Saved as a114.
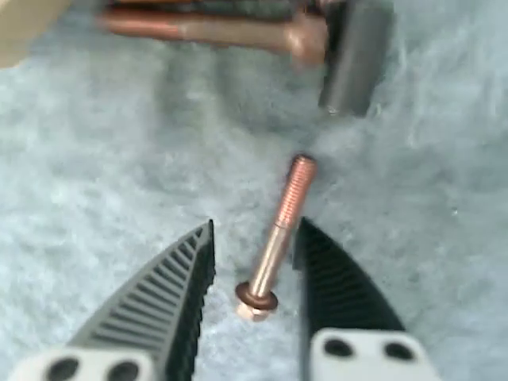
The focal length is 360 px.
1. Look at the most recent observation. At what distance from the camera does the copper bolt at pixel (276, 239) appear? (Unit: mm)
154 mm
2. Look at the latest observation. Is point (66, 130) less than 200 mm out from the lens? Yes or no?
yes
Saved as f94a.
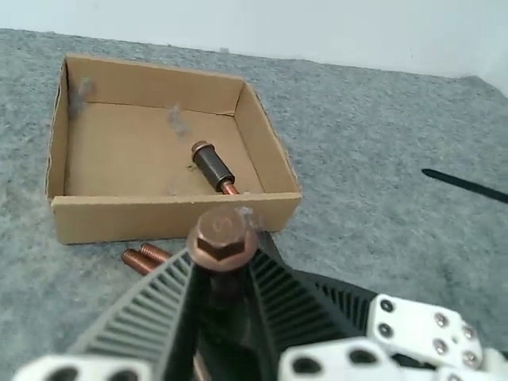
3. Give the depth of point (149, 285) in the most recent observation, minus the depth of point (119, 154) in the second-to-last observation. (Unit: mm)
-56 mm
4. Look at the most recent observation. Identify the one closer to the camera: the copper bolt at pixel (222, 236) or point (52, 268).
the copper bolt at pixel (222, 236)
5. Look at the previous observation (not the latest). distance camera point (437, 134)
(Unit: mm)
139 mm
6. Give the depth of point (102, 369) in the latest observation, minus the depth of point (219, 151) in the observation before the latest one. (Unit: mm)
-83 mm
